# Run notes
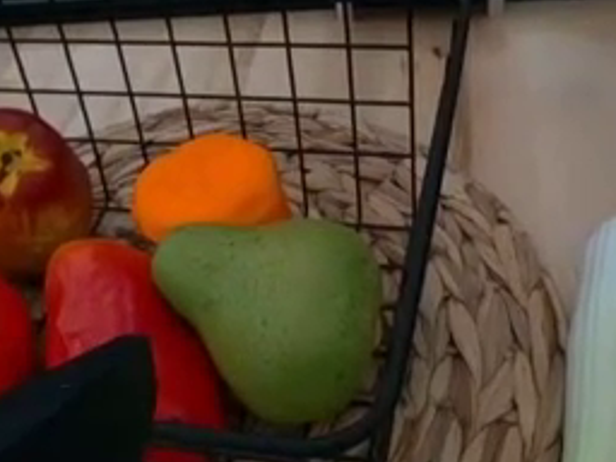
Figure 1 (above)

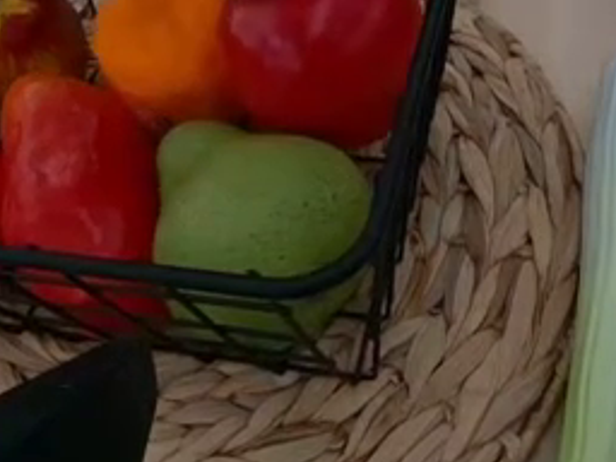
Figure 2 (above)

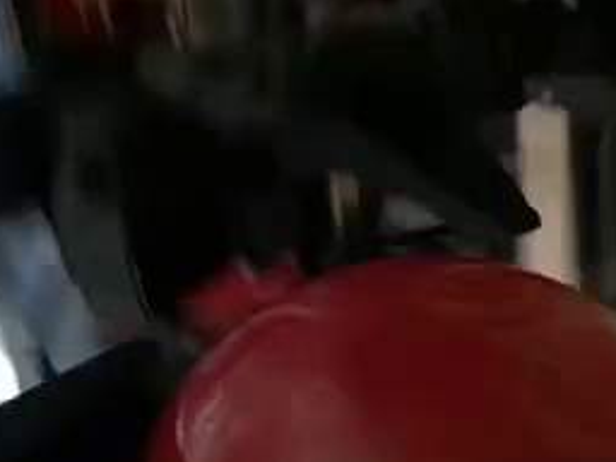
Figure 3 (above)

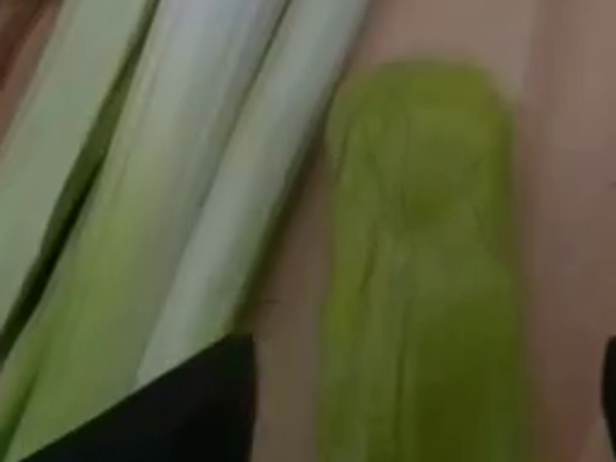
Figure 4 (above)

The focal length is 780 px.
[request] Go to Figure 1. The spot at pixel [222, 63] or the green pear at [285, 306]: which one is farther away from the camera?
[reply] the spot at pixel [222, 63]
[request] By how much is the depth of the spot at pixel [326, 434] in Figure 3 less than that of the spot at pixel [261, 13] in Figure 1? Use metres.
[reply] 0.52 m
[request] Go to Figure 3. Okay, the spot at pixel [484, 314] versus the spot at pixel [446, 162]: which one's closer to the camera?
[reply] the spot at pixel [484, 314]
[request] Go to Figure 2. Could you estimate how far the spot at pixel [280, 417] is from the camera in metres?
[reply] around 0.29 m
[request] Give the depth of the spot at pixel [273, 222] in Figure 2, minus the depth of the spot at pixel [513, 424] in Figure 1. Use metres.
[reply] -0.05 m
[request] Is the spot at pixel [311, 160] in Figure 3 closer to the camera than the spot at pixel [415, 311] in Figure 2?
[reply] yes
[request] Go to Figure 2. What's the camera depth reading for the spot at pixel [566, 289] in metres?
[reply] around 0.29 m
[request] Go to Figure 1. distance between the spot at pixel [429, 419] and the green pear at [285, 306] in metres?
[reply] around 0.09 m
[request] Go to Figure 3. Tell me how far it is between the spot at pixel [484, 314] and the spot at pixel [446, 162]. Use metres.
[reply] around 0.15 m
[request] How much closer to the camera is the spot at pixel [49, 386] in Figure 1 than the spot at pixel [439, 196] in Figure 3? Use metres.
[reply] 0.13 m
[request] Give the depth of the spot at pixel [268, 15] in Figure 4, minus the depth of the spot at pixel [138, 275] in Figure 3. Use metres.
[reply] -0.11 m
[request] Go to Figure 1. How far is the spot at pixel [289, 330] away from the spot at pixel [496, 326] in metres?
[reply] around 0.11 m
